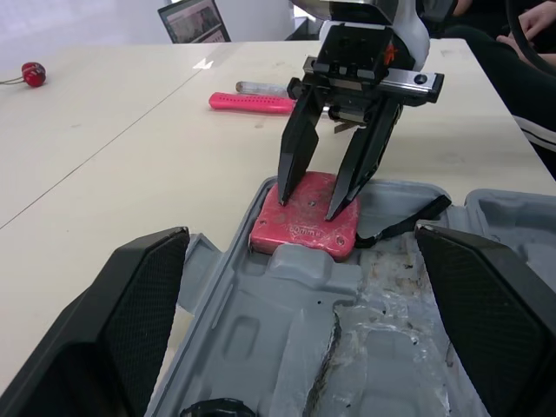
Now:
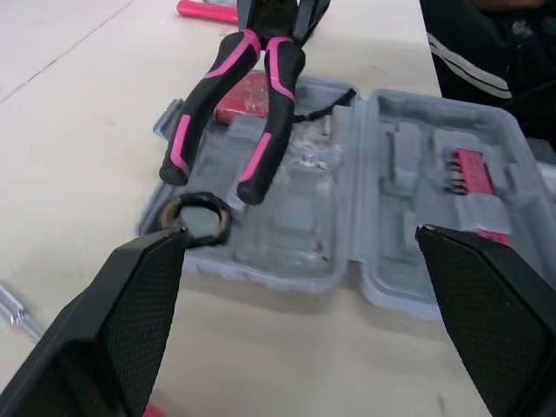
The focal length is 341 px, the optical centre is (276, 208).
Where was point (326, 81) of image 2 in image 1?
[398, 181]
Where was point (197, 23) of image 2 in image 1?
[231, 116]
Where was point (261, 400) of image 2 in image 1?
out of view
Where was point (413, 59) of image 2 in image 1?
[502, 139]
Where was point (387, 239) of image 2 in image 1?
out of view
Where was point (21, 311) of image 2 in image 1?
out of view
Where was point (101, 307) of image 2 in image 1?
on the gripper
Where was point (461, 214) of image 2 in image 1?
out of view
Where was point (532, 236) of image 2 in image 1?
out of view
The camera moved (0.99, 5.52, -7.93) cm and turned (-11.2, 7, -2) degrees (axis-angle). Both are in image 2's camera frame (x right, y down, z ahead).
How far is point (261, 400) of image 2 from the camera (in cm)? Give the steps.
In image 1: out of view, so can't triangulate
Depth by eye ≈ 14.8 cm
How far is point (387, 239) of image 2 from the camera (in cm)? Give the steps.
In image 1: out of view, so can't triangulate
Depth by eye ≈ 19.8 cm
